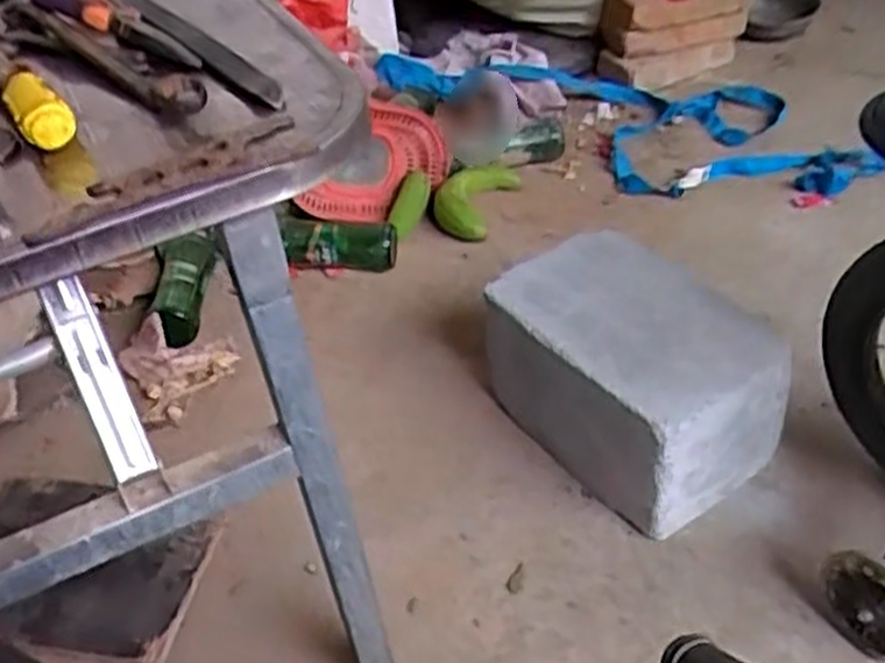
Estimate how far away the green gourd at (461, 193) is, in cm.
137.9
